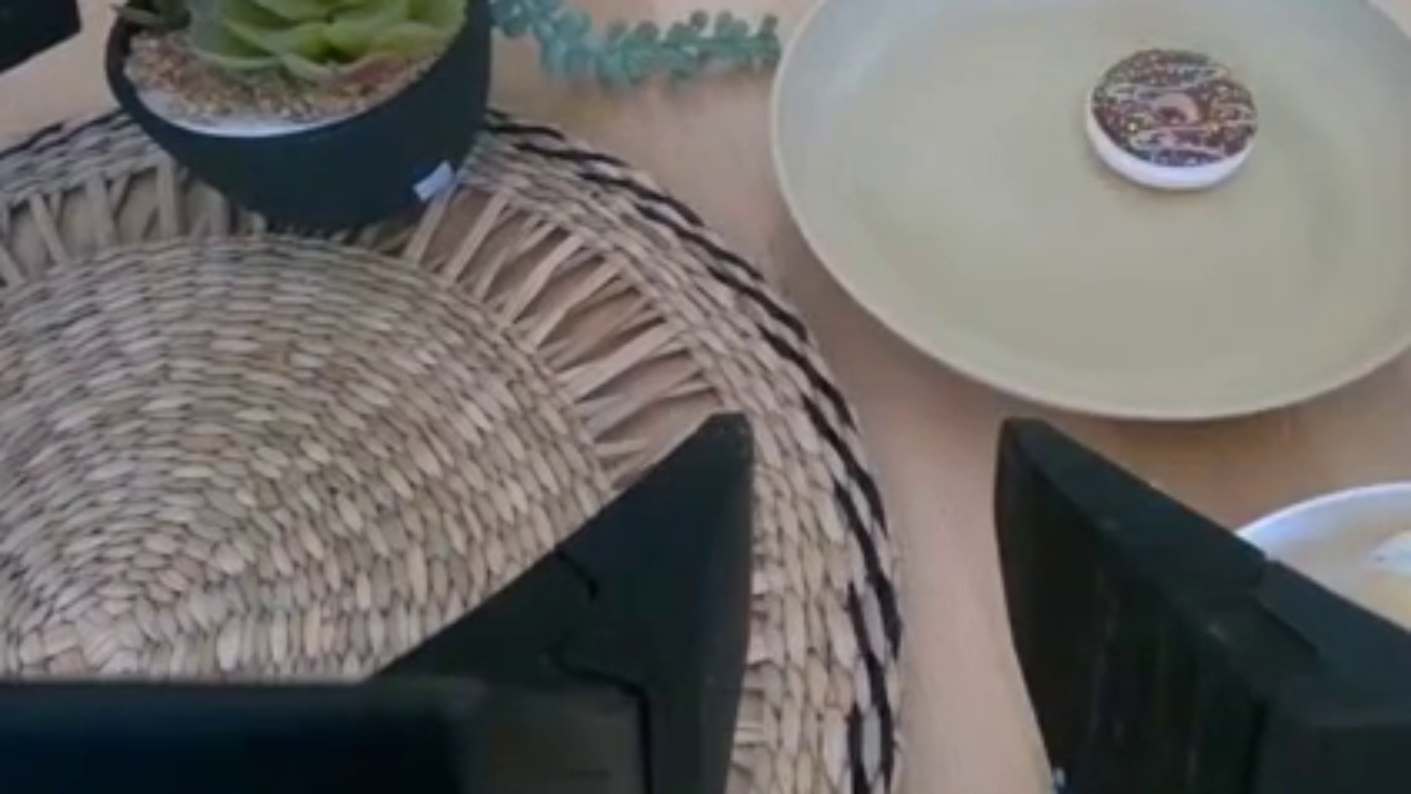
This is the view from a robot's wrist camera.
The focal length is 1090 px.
The tiny brown donut vs the yellow-green plate at (979, 215): smaller in real life is the tiny brown donut.
For it to be horizontally centred in the picture, the tiny brown donut would have to travel to the left.
Going from the tiny brown donut at (1172, 111) to the yellow-green plate at (979, 215) in camera left/right, up/down and forward/back terms: 5.8cm to the left, 3.1cm down and 0.2cm back.
